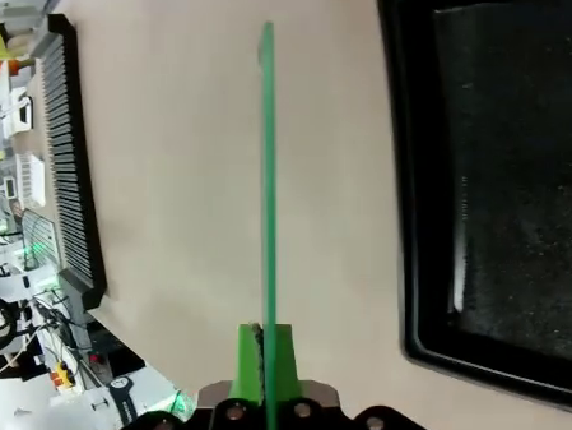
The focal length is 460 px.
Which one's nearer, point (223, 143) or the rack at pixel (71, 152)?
point (223, 143)
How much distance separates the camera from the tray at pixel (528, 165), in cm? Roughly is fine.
~18 centimetres
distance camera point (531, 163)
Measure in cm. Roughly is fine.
~18 centimetres
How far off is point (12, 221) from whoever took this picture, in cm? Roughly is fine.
~282 centimetres
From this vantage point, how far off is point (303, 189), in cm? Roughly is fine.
~30 centimetres
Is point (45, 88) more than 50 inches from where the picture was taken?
no
